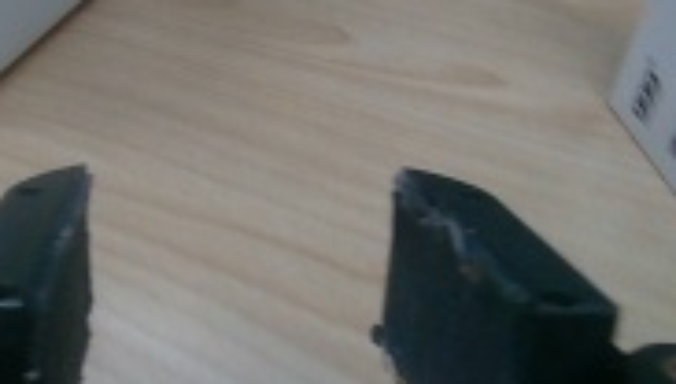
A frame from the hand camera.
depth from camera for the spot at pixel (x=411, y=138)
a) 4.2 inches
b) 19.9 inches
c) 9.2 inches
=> c) 9.2 inches
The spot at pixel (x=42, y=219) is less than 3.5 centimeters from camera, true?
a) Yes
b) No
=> b) No
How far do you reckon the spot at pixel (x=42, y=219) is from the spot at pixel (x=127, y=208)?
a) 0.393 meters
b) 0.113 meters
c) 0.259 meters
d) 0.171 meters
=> b) 0.113 meters
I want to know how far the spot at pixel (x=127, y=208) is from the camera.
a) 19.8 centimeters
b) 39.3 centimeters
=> a) 19.8 centimeters
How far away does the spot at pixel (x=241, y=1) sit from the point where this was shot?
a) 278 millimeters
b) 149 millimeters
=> a) 278 millimeters
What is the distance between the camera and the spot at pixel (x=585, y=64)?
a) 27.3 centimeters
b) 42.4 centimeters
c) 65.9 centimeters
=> a) 27.3 centimeters
